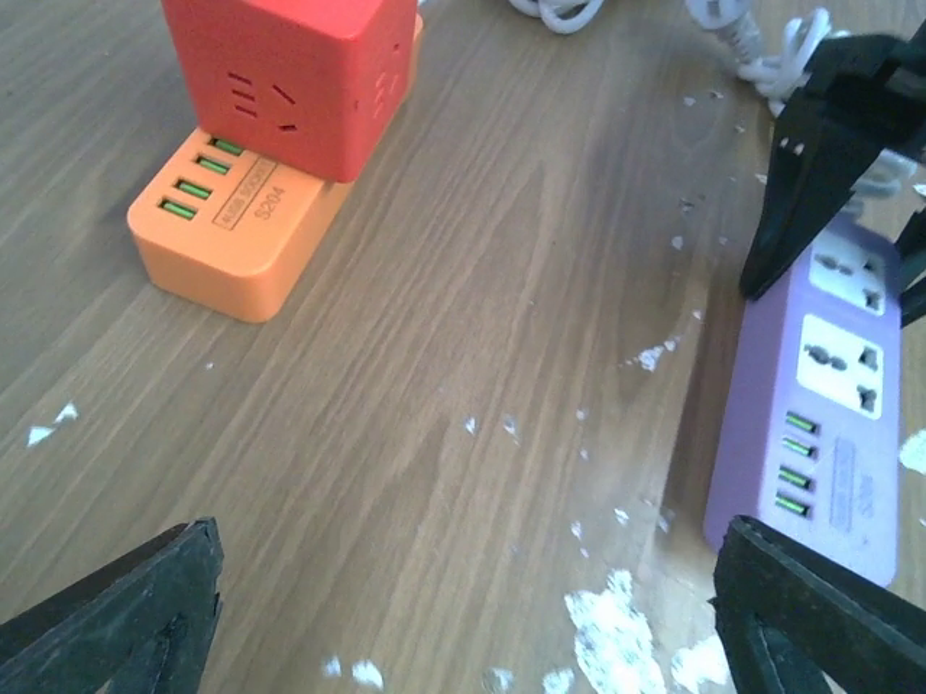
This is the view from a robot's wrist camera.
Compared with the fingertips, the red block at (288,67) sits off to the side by 5.0 cm left.
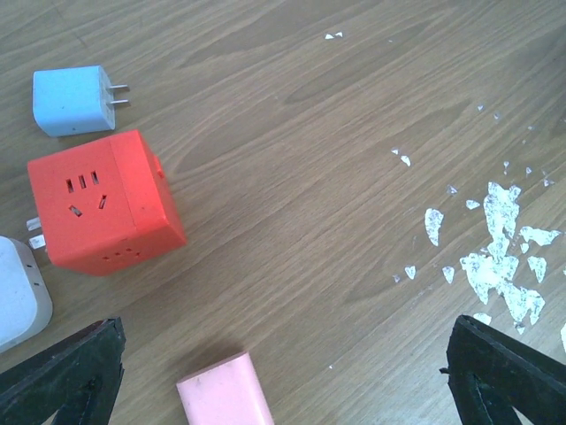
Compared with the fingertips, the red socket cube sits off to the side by 9.2 cm left.
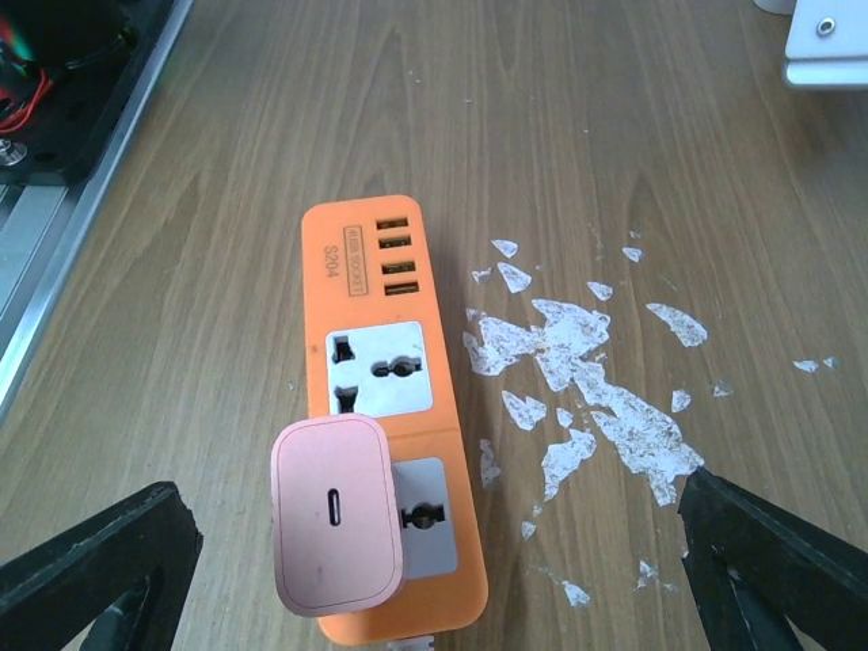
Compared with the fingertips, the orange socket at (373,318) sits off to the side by 2.3 cm left.
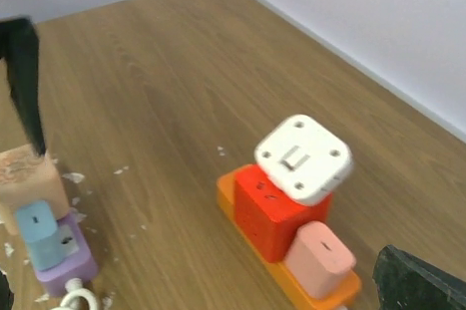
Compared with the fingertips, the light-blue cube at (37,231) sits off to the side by 12.4 cm left.
